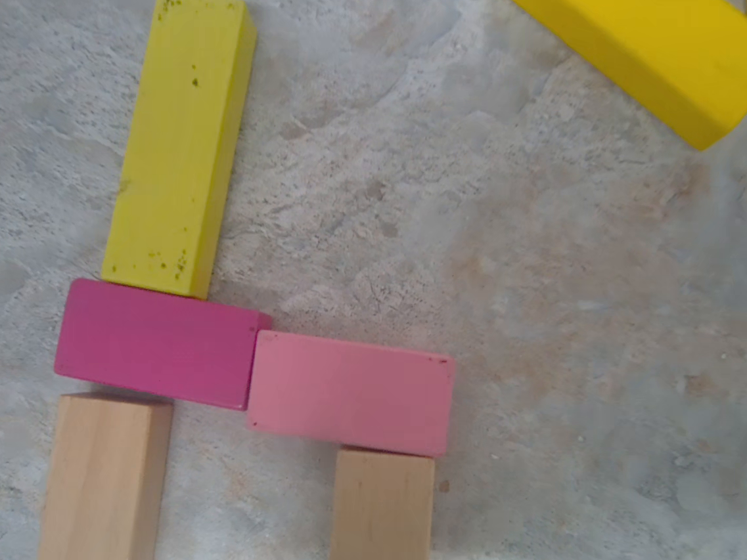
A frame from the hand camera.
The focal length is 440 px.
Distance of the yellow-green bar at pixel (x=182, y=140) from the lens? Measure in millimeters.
Roughly 141mm from the viewpoint.

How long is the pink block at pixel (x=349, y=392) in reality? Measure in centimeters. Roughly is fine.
I make the pink block at pixel (x=349, y=392) about 6cm.

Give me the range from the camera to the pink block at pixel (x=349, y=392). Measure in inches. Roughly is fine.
Estimated at 5in.

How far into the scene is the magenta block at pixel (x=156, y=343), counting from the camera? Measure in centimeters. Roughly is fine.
Approximately 14cm.

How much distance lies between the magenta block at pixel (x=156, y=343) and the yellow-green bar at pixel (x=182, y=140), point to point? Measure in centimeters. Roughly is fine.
Estimated: 6cm.

